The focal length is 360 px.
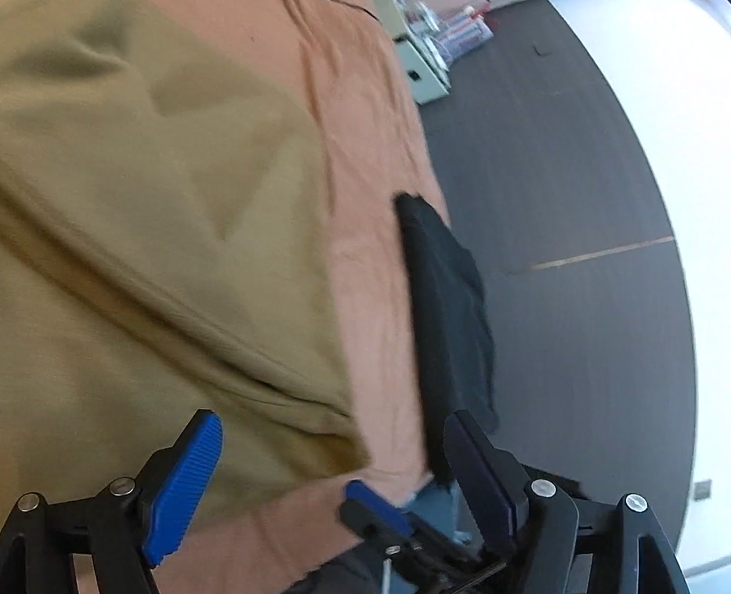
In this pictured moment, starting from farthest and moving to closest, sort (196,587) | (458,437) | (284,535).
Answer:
(284,535) → (196,587) → (458,437)

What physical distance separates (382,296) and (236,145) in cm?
19.8

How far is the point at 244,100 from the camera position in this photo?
0.23 meters

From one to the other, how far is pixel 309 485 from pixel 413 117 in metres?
0.58

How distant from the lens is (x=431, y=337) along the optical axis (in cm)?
40.2

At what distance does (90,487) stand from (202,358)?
0.278 ft

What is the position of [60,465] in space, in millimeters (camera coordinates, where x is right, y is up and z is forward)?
(-122, -67, 93)

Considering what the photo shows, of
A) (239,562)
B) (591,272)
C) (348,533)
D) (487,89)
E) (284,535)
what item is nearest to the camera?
(239,562)

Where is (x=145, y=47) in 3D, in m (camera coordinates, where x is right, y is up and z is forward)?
(-0.139, 0.171, 0.163)

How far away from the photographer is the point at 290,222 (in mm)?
243

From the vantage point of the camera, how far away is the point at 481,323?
56.8 cm

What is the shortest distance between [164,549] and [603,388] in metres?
1.45

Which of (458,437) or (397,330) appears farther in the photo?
(397,330)

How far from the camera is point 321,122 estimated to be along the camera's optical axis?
1.046ft

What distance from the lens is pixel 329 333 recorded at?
24.7 centimetres

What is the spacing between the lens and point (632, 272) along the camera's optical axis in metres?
1.08

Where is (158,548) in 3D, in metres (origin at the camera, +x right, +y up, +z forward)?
(-0.045, -0.056, 0.055)

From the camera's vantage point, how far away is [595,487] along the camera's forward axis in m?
1.07

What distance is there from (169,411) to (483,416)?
0.43 metres

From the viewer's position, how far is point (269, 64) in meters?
0.27

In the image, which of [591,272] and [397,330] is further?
[591,272]

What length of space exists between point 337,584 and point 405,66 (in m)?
1.55

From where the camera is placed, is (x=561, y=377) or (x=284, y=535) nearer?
(x=284, y=535)
